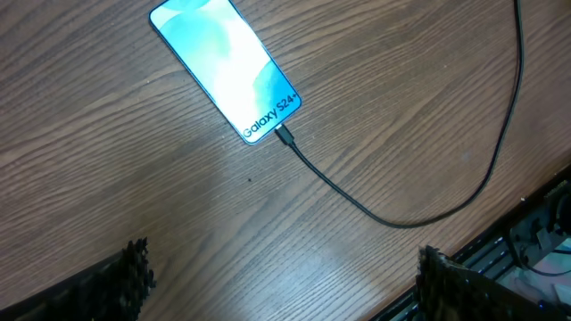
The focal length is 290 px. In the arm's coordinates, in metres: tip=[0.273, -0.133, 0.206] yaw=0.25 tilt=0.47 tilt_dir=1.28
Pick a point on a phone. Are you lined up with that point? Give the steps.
Phone: at (202, 28)
Where the gripper would land: (232, 180)
Offset right in the image ~ -0.030 m
Offset up in the image ~ 0.151 m
Image right, in the arm's axes = (cos(yaw), sin(yaw)) = (cos(0.25), sin(0.25)) = (0.969, 0.247)
Image up, in the arm's axes = (-sin(yaw), cos(yaw)) = (-0.247, 0.969)
Move = offset right * image right + offset up * image up = -0.030 * (0.969, 0.247) + 0.151 * (-0.247, 0.969) = (-0.066, 0.139) m
Target = tip + move = (0.273, -0.133) + (-0.066, 0.139) = (0.207, 0.006) m
Length of the move = sqrt((-0.066)**2 + 0.139**2) = 0.154 m
Lined up (within 0.02 m)? 0.154 >= 0.02, so no
